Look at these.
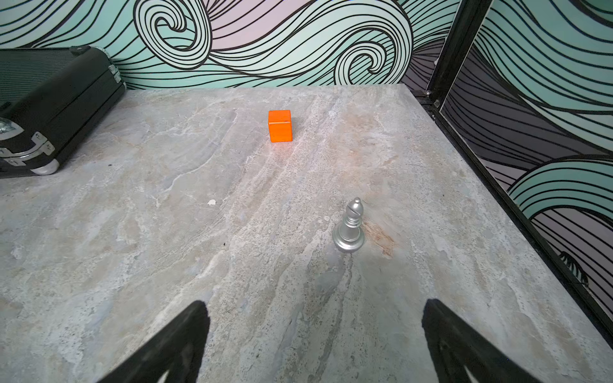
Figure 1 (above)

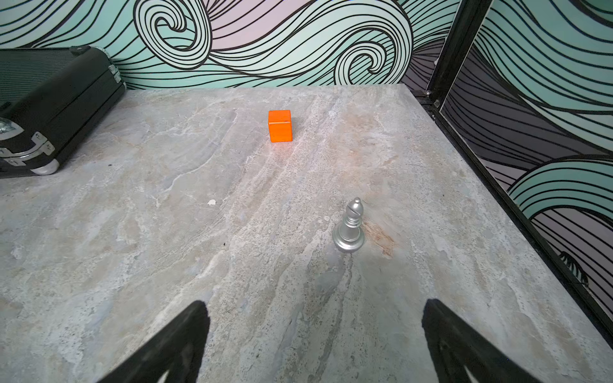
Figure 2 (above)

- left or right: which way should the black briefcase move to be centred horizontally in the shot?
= right
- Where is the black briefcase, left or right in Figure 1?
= left
